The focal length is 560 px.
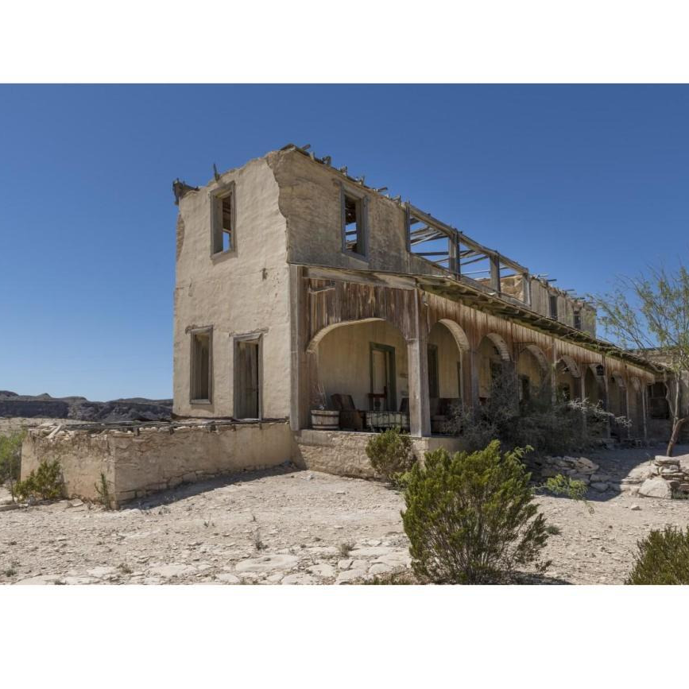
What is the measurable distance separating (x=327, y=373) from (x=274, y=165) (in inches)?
193

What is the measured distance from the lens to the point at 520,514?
504cm

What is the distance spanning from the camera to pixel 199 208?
1482 centimetres

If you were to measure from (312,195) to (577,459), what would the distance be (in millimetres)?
8250

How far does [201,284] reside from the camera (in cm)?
1441

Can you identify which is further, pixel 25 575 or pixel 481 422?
pixel 481 422

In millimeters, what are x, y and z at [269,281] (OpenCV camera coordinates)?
(-1695, -1412, 12570)

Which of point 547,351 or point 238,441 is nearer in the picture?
point 238,441

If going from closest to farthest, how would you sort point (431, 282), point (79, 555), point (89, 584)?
point (89, 584) → point (79, 555) → point (431, 282)

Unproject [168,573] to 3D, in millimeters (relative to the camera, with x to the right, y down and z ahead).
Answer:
(-1716, 2234, 5502)

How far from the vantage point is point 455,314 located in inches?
459

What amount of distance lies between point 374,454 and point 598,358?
10997mm

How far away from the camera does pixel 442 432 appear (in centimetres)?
1149

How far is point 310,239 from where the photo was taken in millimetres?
12873

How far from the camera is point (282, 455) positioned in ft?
38.5

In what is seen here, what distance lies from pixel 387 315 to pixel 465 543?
6.45 metres

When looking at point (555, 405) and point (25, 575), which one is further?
point (555, 405)

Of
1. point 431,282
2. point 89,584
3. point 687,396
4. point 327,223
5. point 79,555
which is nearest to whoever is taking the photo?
point 89,584

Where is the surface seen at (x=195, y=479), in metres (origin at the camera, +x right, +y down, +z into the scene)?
(-2.72, 2.45, 10.23)

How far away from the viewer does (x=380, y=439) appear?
10.3 metres

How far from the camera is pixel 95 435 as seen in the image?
968 cm

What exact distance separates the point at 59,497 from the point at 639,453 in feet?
47.8

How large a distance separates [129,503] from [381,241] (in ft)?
29.7
